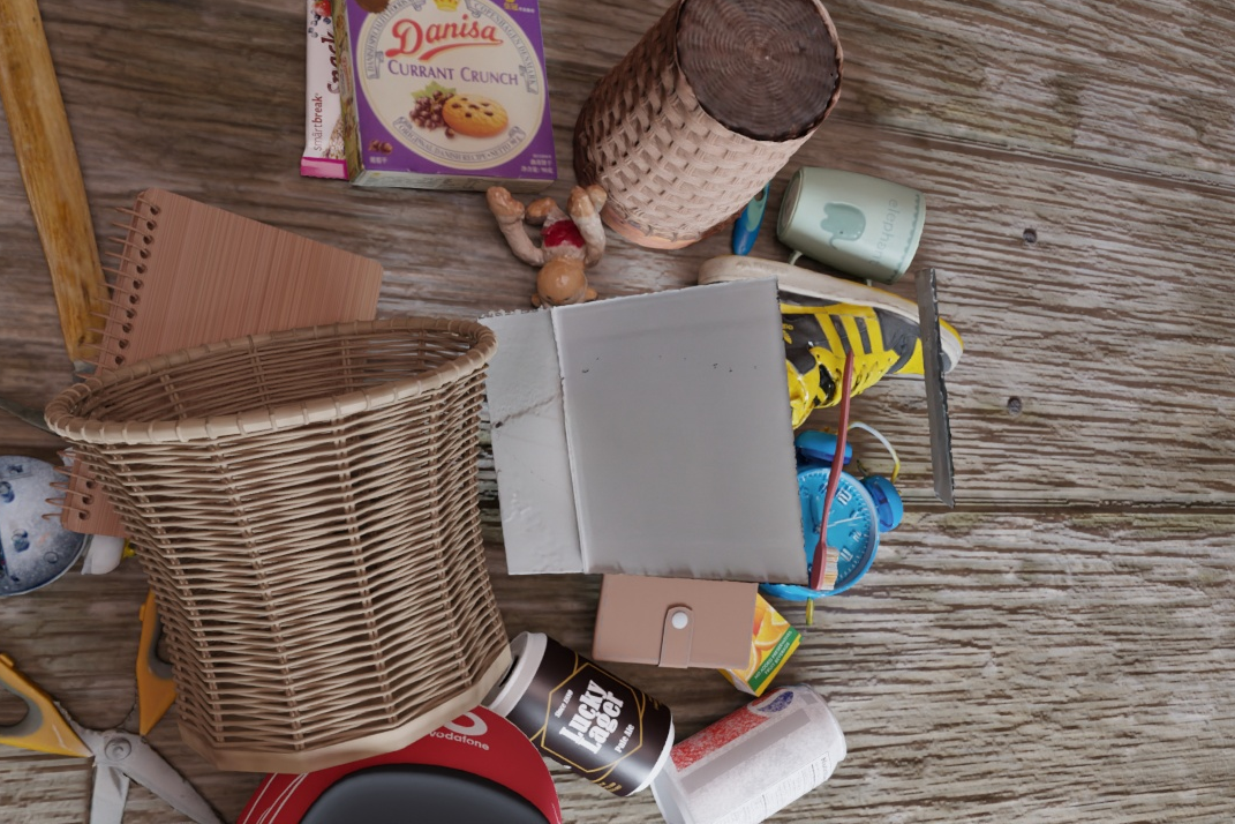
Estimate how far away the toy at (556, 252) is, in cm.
78.5
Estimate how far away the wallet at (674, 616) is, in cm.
77.6
